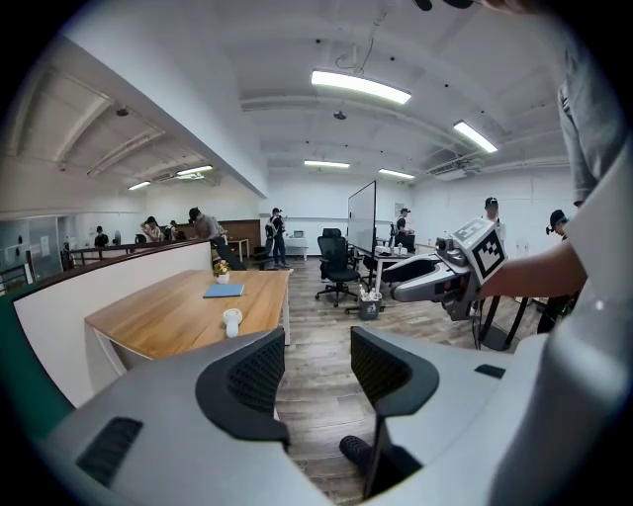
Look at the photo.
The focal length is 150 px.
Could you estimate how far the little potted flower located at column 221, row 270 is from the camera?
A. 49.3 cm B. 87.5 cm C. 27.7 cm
B
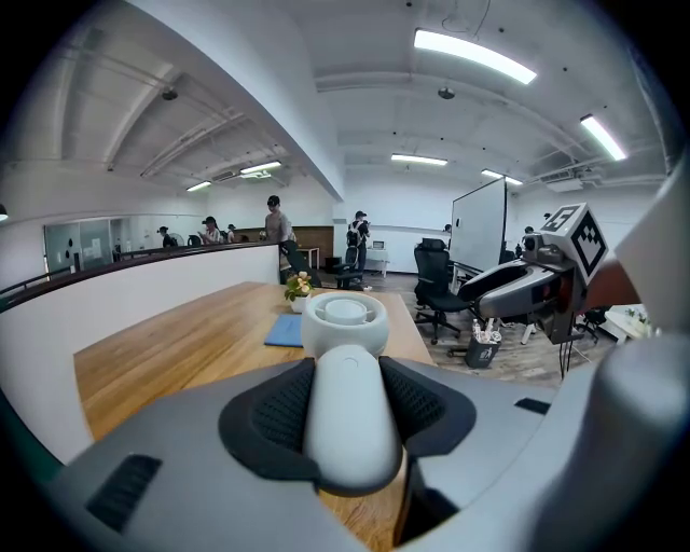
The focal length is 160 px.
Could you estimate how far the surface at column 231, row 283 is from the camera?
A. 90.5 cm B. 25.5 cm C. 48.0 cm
A
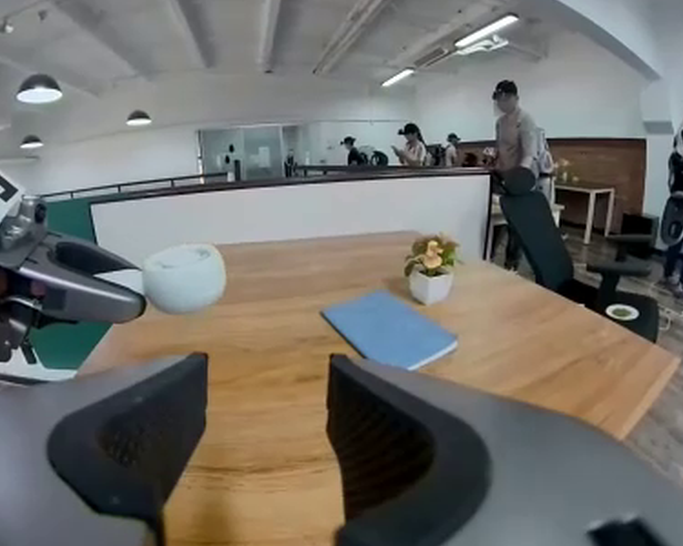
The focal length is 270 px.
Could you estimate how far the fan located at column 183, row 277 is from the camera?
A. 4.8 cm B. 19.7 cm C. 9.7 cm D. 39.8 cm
B
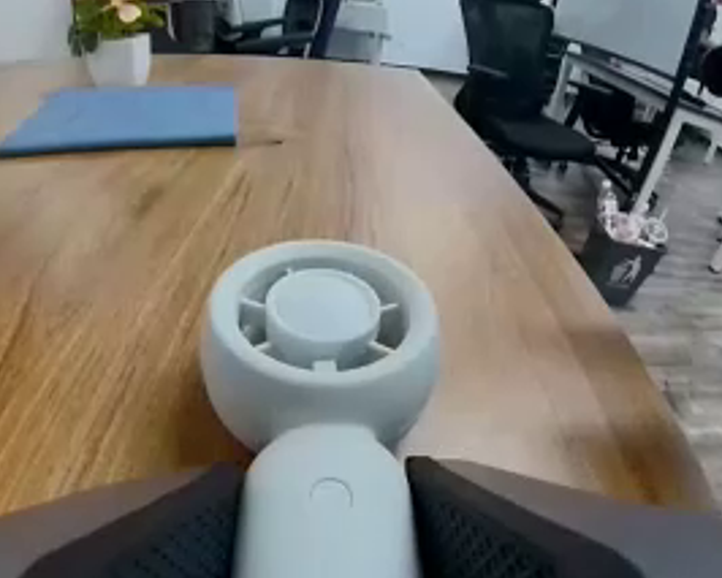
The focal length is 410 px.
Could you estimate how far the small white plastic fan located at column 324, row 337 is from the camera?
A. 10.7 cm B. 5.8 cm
A
